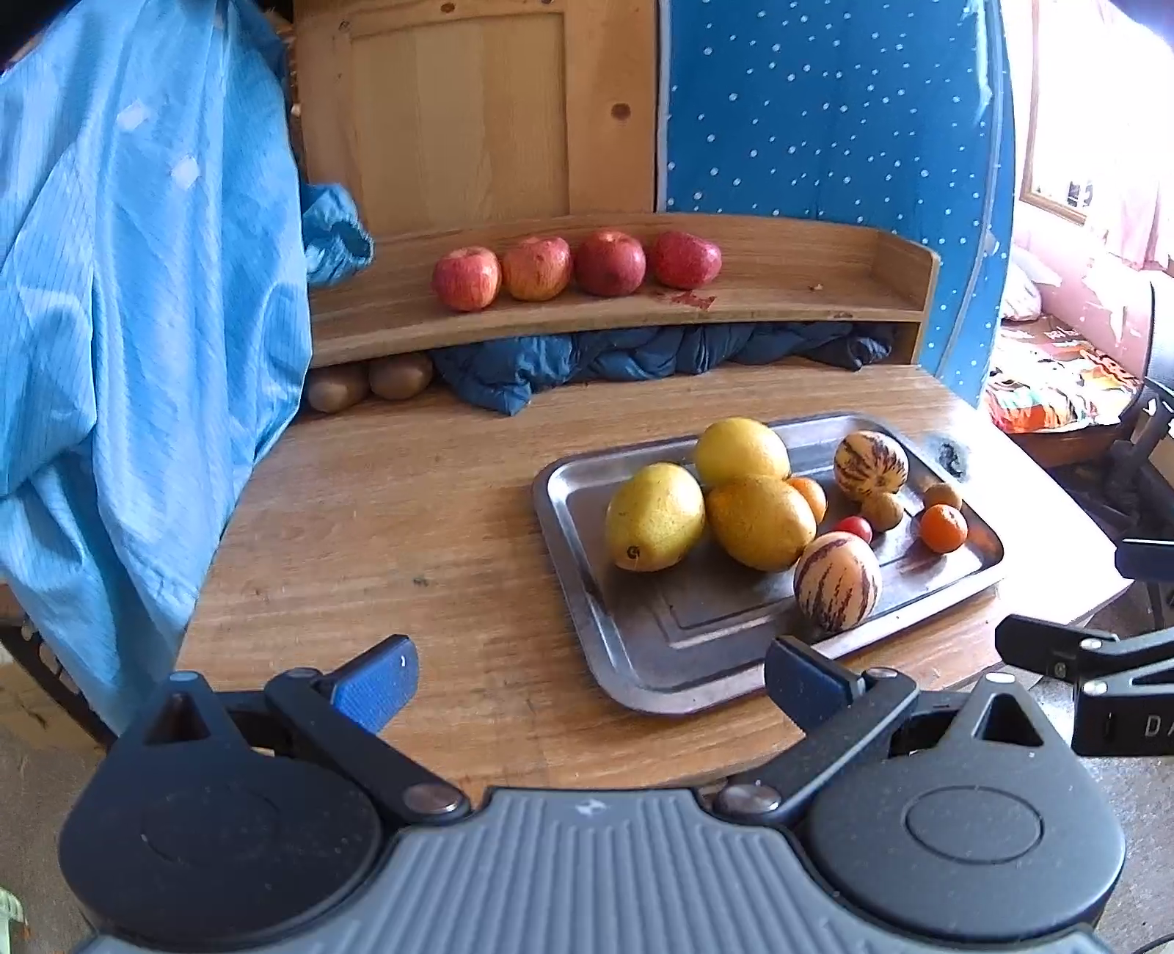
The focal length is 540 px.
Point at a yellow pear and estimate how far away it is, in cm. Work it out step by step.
Pixel: (654, 521)
Edges: (605, 516), (704, 516)
Apparent size = 704 - 605 = 99 px
True size ≈ 5.4 cm
Distance = focal length * true size / apparent size = 540 * 5.4 / 99 = 29.5 cm
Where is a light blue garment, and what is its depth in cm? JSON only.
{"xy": [156, 312], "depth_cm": 24.3}
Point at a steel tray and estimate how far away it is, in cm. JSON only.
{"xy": [679, 641], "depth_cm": 27.2}
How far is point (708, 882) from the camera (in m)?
0.046
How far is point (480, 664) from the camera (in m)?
0.262
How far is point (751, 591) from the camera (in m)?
0.296
